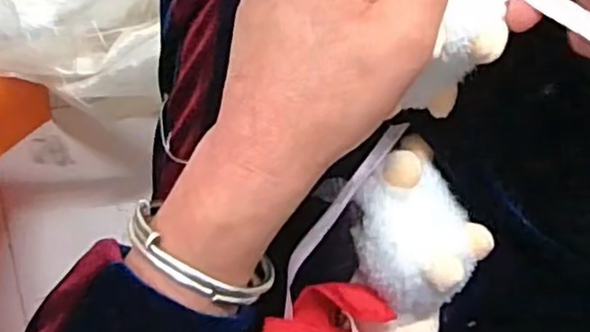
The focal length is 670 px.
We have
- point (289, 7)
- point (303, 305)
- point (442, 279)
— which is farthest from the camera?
point (303, 305)

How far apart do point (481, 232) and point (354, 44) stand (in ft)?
0.53

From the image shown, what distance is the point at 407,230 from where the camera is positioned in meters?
0.35

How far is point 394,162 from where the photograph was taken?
1.164 ft

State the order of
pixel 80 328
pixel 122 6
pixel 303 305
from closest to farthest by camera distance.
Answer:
1. pixel 80 328
2. pixel 303 305
3. pixel 122 6

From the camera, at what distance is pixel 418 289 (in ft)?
1.18

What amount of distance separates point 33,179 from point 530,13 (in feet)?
2.17

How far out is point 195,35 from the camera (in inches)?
13.72

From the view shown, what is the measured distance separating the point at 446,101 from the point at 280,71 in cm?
12.0

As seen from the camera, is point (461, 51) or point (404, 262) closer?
point (461, 51)

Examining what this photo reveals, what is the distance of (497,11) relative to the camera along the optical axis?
290mm

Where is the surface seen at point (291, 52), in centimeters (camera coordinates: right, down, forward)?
(-0.1, -4.2, 24.8)

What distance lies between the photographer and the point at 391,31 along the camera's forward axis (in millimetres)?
250

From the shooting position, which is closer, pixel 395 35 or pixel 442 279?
pixel 395 35

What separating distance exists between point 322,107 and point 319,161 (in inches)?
0.86

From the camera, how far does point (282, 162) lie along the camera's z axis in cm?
25.2

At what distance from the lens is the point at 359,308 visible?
0.37 m

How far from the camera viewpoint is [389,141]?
370 mm

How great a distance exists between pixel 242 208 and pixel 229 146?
0.97 inches

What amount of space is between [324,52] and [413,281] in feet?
0.52

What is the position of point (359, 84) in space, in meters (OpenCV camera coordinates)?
(0.024, -0.030, 0.249)

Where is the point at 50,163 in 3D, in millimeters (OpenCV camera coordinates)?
(-298, -3, 795)

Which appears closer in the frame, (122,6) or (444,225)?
(444,225)
